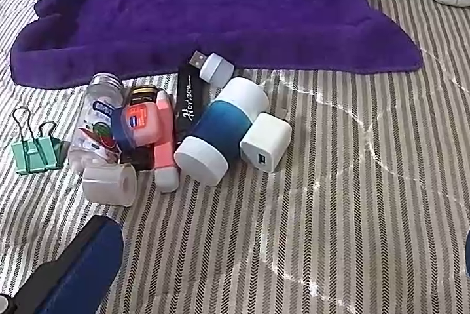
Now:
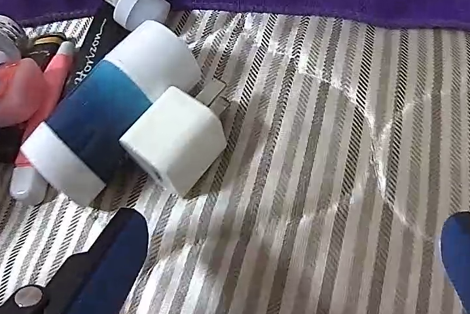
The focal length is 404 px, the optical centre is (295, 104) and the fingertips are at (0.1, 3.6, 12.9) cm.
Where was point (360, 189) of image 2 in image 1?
[362, 156]
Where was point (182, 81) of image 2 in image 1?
[264, 109]
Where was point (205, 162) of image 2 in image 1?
[282, 152]
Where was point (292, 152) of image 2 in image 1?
[325, 143]
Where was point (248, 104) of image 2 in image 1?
[295, 120]
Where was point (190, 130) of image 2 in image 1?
[280, 133]
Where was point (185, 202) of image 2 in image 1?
[274, 174]
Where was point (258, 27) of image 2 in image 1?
[288, 78]
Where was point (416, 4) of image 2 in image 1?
[376, 59]
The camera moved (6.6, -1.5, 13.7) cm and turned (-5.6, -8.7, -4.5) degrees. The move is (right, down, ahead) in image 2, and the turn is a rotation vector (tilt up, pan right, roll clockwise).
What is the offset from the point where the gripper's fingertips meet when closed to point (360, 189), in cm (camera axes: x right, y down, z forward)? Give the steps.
Match in image 1: (362, 156)
Lens distortion: small
Corrected for the turn = (362, 156) rotated by (5.6, 8.7, 4.5) degrees = (423, 125)
Disparity in y = 125 - 189 = -64 px
Pixels from centre = 125 - 104 = 21 px
Depth = (focal length * move down - pixels from centre * move ahead) / disparity = (404 * (-1.5) - 21 * 13.7) / (-64) = (-606 - 287.7) / (-64) = -893.7 / (-64) = 14.0 cm
Right of the camera = (x - centre x) * depth / focal length = (360 - 295) * 14.0 / 404 = 2.3 cm
Down from the camera = (y - centre y) * depth / focal length = (189 - 104) * 14.0 / 404 = 2.9 cm
Offset = (right, down, depth) - fingertips = (2.3, 2.9, 14.0) - (0.1, 3.6, 12.9) = (2.2, -0.7, 1.1) cm
Would the fingertips close on that exact spot? maybe
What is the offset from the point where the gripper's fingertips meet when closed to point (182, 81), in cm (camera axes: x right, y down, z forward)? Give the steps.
Match in image 1: (264, 109)
Lens distortion: small
Corrected for the turn = (264, 109) rotated by (5.6, 8.7, 4.5) degrees = (327, 69)
Disparity in x = 327 - 182 = 145 px
Pixels from centre = 327 - 295 = 32 px
Depth = (focal length * move right - pixels from centre * move ahead) / disparity = (404 * 6.6 - 32 * 13.7) / 145 = (2666.4 - 438.4) / 145 = 2228 / 145 = 15.4 cm
Right of the camera = (x - centre x) * depth / focal length = (182 - 295) * 15.4 / 404 = -4.3 cm
Down from the camera = (y - centre y) * depth / focal length = (81 - 104) * 15.4 / 404 = -0.9 cm
Offset = (right, down, depth) - fingertips = (-4.3, -0.9, 15.4) - (0.1, 3.6, 12.9) = (-4.4, -4.5, 2.5) cm
Would the fingertips close on that exact spot? no
